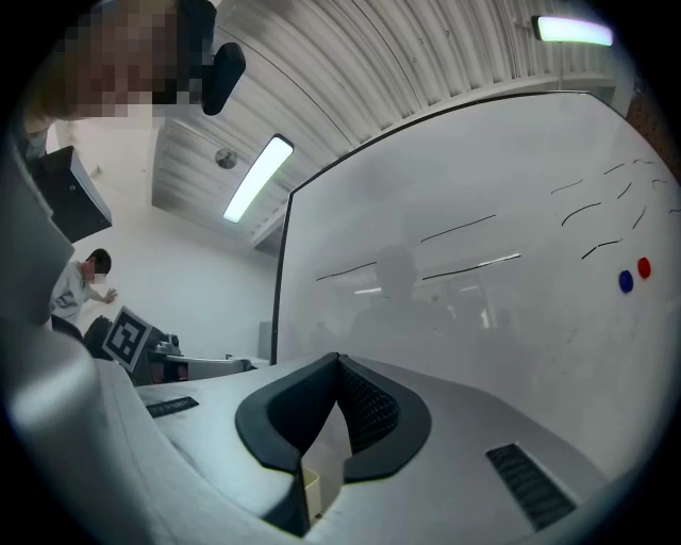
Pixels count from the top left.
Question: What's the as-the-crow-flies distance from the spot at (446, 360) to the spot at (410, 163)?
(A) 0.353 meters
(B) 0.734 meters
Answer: A

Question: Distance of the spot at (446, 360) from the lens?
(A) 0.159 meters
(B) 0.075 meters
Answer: A

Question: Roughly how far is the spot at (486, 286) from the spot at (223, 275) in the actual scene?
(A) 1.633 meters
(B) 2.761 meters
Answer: B

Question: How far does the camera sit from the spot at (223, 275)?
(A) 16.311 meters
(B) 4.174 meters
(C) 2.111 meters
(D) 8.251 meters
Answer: C

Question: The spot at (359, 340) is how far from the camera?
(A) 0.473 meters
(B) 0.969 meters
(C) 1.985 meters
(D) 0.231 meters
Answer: D

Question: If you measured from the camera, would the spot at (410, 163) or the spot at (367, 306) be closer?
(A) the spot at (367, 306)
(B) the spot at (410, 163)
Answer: A

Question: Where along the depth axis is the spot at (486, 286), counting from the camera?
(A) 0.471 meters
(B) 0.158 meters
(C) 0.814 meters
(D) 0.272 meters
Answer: B

